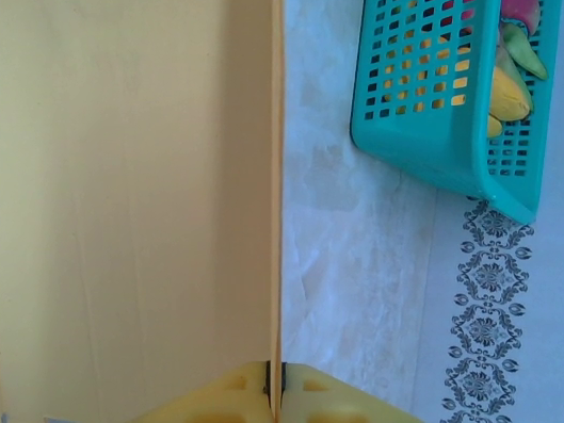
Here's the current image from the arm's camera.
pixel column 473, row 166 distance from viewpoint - 0.240 m
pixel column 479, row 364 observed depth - 0.451 m
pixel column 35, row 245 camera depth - 0.158 m
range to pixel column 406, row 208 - 0.430 m
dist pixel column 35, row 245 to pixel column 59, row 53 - 0.073 m
